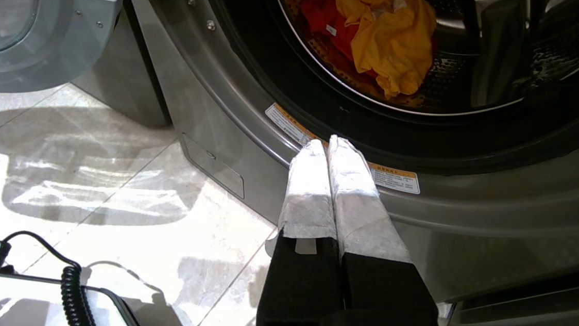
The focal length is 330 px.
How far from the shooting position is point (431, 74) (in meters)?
0.645

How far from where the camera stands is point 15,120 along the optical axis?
2.726 ft

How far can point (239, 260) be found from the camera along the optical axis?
71.0 cm

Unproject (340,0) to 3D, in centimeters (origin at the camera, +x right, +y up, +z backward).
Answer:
(9.2, 29.4, -60.5)

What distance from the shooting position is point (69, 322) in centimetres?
39.6

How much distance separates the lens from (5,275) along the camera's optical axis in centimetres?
43.4

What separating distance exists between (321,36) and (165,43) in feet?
0.887

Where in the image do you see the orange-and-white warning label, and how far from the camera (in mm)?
(395,177), 442 mm

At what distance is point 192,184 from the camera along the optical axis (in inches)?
30.86

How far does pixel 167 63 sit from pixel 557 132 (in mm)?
491

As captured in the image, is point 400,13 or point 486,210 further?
point 400,13

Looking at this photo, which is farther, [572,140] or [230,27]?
[230,27]

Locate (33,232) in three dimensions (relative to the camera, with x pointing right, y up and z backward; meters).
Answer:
(-0.528, -0.143, -0.702)

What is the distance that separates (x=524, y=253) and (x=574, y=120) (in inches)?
7.48

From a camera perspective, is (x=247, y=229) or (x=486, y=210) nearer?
(x=486, y=210)

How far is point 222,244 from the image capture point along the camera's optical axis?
2.374 feet

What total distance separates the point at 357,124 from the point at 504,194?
0.193 m

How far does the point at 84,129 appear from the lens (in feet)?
2.730
